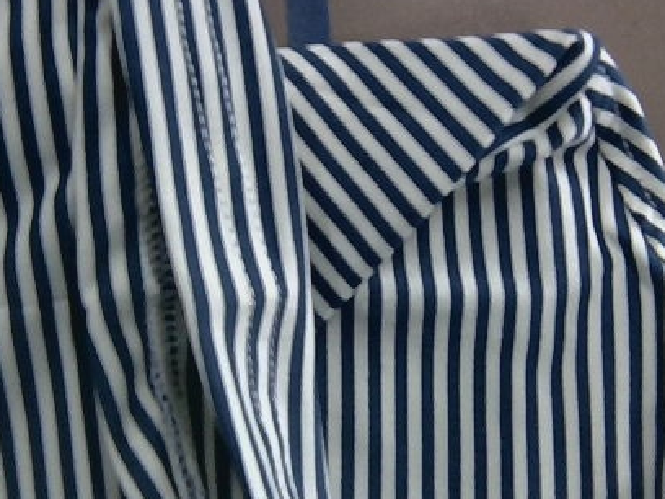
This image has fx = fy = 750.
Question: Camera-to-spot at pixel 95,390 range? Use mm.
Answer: 159 mm

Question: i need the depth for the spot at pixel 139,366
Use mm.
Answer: 158 mm

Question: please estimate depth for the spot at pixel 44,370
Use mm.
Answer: 160 mm

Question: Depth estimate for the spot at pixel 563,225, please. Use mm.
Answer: 172 mm

